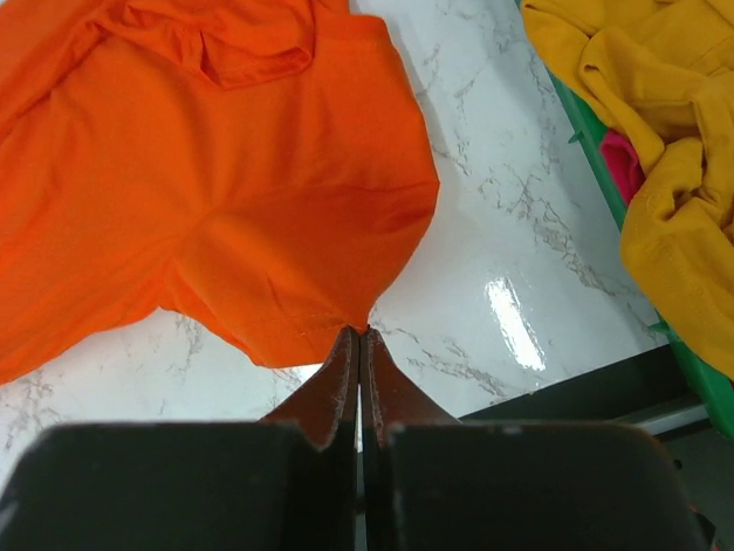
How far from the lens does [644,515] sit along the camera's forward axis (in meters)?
0.030

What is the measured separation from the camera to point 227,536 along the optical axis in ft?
0.095

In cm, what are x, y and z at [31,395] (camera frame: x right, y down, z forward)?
(-27.5, 9.9, 37.0)

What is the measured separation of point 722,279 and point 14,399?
49.5 centimetres

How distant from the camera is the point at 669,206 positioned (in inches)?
8.16

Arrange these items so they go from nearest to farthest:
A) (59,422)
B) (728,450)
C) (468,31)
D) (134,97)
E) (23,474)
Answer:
(23,474) < (728,450) < (468,31) < (134,97) < (59,422)

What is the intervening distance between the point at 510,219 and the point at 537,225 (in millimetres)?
17

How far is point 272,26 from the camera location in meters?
0.312

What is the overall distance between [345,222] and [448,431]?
27.5cm

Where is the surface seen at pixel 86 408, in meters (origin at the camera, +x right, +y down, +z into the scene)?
(-0.224, 0.106, 0.360)

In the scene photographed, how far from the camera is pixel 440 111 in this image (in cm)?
31.2

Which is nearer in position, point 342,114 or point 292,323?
point 292,323

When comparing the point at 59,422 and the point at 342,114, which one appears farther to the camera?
the point at 59,422

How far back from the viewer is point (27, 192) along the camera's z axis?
348 millimetres

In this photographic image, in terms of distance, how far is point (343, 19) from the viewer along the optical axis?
31.0cm

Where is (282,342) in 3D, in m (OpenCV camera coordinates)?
(-0.053, 0.042, 0.290)

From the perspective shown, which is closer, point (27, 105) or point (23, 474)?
point (23, 474)

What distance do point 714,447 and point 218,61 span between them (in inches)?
16.06

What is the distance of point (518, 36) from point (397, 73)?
0.275 feet

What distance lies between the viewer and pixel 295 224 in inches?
12.00

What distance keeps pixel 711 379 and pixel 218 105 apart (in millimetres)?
343

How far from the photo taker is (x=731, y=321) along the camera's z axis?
0.679 ft

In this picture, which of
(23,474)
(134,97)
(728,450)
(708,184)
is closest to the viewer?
(23,474)
